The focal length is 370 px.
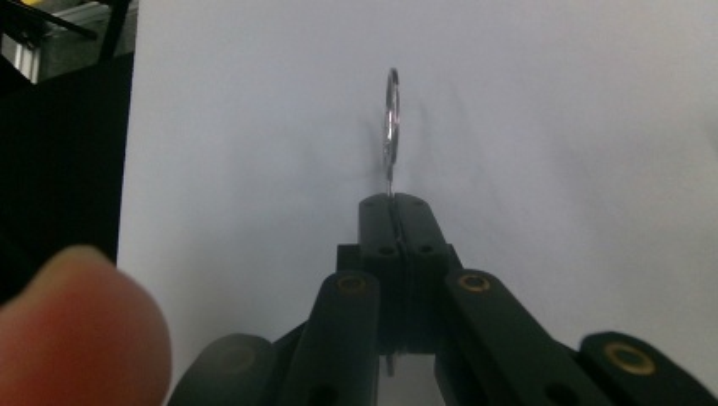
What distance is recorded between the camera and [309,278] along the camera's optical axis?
0.401 ft

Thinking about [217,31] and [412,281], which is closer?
[412,281]

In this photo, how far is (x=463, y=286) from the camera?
0.233ft

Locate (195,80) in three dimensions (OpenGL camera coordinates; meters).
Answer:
(-0.070, 0.052, -0.157)

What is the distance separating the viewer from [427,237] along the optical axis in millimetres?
84

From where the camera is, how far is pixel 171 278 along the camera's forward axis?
0.428ft

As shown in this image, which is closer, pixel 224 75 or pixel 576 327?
pixel 576 327

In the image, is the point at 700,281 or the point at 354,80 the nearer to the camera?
the point at 700,281

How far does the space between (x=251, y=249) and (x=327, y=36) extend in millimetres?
92

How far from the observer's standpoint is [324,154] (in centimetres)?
13.6

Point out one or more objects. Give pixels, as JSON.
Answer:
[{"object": "thin metal ring", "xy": [390, 119]}]

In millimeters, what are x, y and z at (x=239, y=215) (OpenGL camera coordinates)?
(-43, -5, -134)

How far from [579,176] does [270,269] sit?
107 millimetres

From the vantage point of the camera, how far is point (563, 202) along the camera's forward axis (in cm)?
11.7

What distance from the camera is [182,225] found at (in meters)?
0.136

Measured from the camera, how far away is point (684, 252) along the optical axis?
0.107m

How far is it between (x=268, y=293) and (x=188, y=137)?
73 mm

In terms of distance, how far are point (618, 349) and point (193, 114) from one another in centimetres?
15.6
